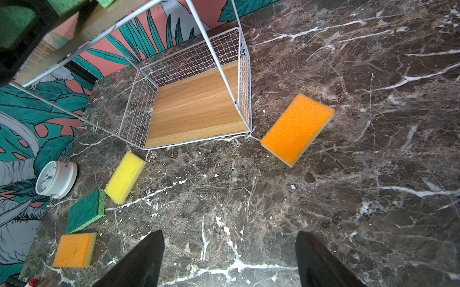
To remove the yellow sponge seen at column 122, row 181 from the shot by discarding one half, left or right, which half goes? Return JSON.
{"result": "left"}
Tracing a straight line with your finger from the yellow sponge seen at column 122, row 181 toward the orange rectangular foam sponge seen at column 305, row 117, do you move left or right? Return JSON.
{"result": "right"}
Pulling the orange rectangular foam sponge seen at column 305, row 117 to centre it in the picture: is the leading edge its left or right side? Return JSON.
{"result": "left"}
